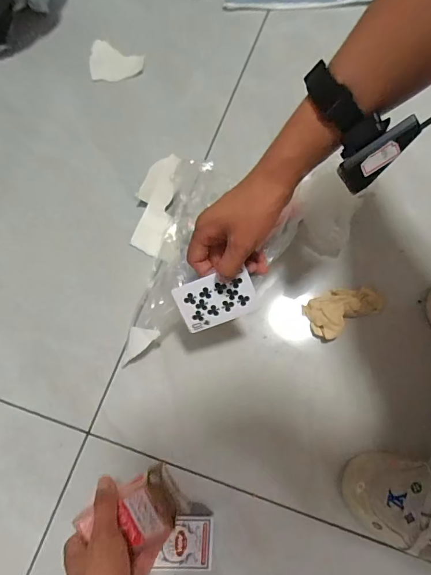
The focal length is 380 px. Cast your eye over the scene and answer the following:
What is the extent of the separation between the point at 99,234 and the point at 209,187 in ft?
0.569

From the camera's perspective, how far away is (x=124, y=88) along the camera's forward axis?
62.8 centimetres

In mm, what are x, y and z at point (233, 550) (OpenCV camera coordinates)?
(24, 332, 451)

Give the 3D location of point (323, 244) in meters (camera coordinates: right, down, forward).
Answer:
(0.151, -0.056, 0.518)

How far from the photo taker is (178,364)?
1.680 feet

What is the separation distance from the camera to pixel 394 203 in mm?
539

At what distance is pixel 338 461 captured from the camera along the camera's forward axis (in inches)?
18.43

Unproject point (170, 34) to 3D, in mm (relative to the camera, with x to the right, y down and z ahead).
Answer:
(-63, -388, 647)

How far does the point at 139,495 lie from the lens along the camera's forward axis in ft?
1.226

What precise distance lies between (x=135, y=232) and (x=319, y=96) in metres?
0.314

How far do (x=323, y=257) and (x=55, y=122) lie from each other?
1.453 feet

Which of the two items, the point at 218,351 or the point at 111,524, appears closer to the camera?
the point at 111,524

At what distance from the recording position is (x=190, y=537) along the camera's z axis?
436 mm

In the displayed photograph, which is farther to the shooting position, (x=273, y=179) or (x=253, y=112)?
(x=253, y=112)

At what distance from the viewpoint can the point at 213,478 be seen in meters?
0.470

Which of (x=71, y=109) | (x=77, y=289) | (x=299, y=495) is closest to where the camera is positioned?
(x=299, y=495)

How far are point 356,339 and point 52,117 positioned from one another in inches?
21.62

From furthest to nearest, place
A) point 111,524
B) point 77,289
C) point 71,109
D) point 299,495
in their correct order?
point 71,109 > point 77,289 > point 299,495 > point 111,524

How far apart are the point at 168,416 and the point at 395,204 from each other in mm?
435

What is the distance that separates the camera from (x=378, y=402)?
19.34 inches

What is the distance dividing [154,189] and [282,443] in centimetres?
38.8

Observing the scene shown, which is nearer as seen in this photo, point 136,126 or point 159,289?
point 159,289

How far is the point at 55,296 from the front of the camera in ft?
1.835
